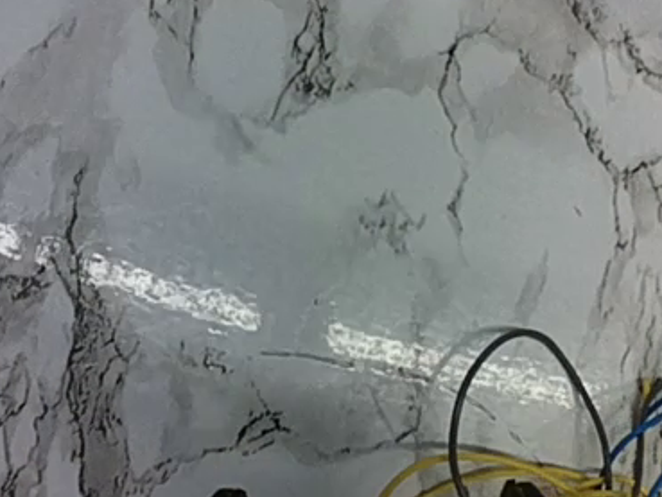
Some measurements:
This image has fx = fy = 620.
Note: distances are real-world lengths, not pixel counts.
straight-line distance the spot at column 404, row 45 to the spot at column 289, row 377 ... 4 in
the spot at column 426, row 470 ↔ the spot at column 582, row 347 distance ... 2 in
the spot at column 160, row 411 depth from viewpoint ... 6 in
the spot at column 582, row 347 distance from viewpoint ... 6 in
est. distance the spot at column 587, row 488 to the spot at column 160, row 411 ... 4 in
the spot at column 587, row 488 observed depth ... 6 in
